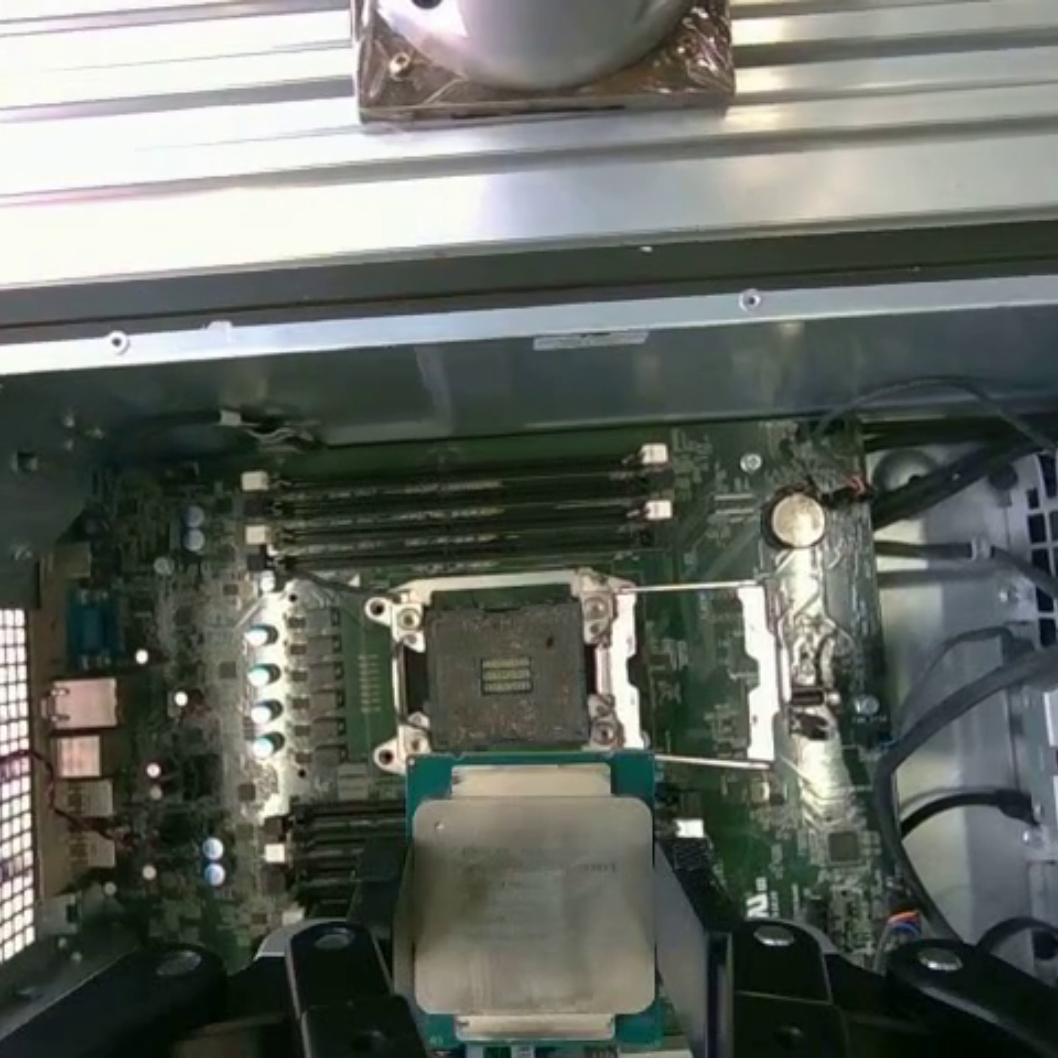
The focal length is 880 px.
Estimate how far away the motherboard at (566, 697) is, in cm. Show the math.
True size ≈ 29.6 cm
Edges: (65, 717), (880, 685)
Size in the image = √((880 − 65)² + (717 − 685)²) = 816 px
Depth = focal length × true size ÷ size in the image = 880 × 29.6 ÷ 816 = 31.9 cm
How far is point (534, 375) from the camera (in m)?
0.262
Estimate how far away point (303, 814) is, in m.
0.324
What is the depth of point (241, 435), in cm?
31.6
